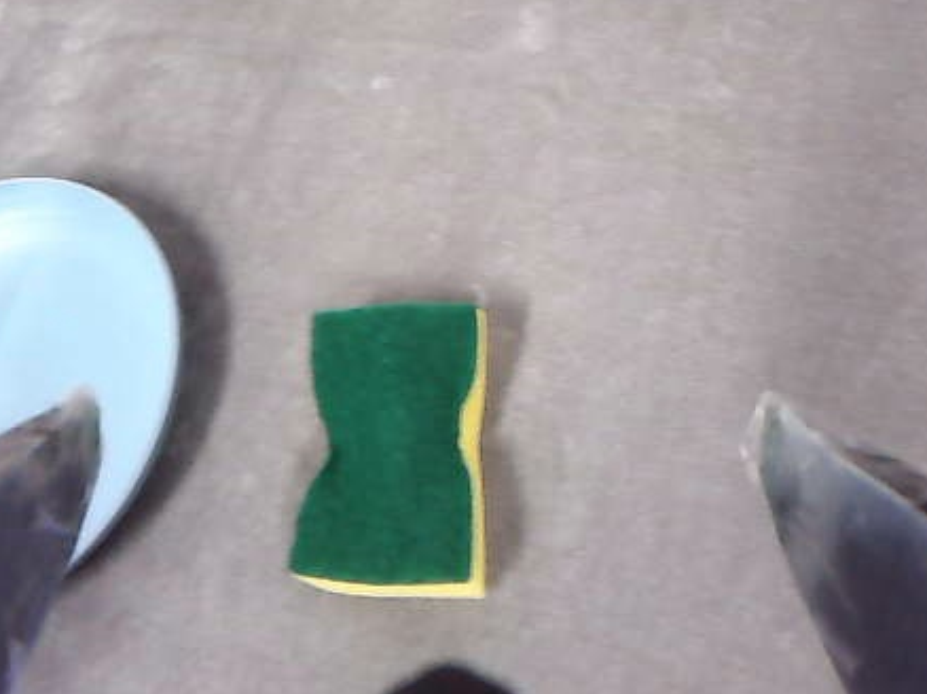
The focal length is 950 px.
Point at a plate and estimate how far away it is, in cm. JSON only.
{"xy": [24, 293], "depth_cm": 44.4}
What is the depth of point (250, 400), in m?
0.40
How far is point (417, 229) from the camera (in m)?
0.41
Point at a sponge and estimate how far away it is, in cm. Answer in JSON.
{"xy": [390, 515], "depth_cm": 32.4}
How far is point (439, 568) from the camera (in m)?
0.31
